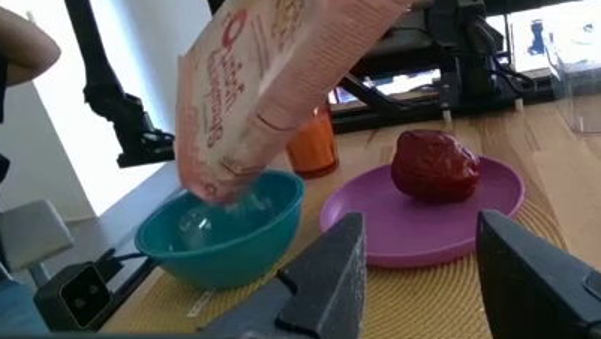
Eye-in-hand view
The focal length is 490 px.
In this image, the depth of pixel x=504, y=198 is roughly 43 cm.
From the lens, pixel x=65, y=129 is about 287 cm away.
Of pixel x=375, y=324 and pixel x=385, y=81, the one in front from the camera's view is pixel x=375, y=324.
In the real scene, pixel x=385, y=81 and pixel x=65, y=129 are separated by 230 cm, point to point.
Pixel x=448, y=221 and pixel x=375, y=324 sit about 14 cm from each other.
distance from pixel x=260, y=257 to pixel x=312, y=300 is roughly 36 cm
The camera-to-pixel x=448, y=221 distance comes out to 44 cm.
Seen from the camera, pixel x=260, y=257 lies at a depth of 42 cm.
